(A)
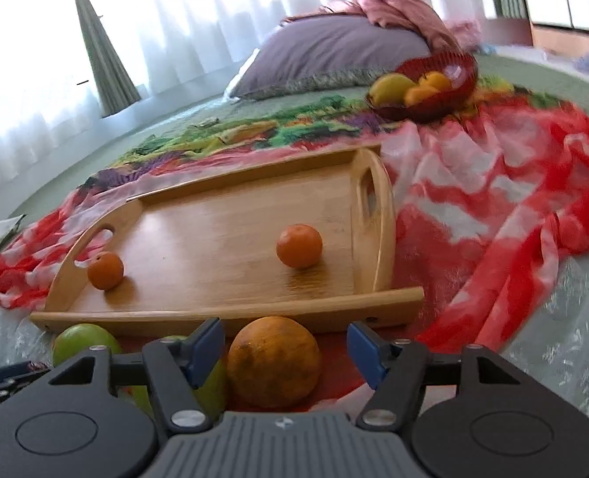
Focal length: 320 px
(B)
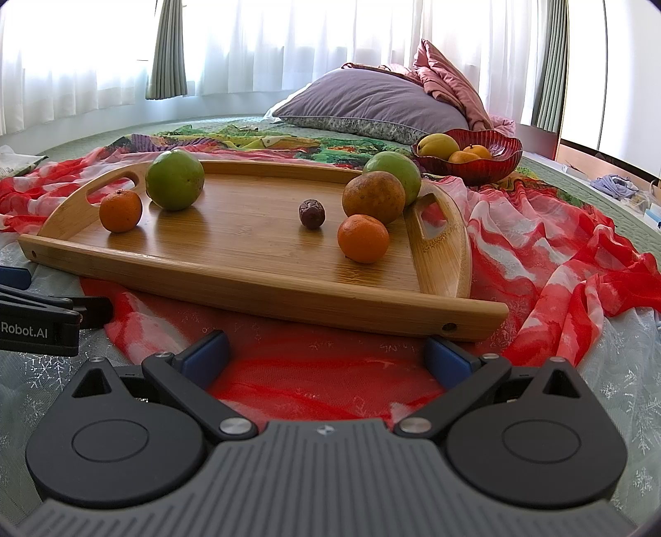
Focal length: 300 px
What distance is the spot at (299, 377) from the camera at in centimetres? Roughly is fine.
Depth: 13 cm.
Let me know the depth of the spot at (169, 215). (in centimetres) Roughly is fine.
About 26 cm.
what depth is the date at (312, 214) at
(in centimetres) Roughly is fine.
24 cm or so.
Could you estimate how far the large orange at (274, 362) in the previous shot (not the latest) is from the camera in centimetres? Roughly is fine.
Around 15 cm.
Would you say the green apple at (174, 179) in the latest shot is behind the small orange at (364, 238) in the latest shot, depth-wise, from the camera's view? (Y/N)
Y
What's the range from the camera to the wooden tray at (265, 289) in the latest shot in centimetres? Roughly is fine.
Close to 15 cm.
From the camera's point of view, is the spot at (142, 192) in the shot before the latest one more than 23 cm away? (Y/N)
Y
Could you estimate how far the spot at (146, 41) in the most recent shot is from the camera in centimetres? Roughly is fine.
I'd say 120 cm.
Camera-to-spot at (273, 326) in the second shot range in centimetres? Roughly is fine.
It's about 16 cm away.
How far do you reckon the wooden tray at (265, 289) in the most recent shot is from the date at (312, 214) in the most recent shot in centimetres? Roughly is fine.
Close to 10 cm.
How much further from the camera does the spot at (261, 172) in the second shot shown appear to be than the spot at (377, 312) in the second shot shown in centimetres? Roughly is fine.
The spot at (261, 172) in the second shot shown is farther by 22 cm.
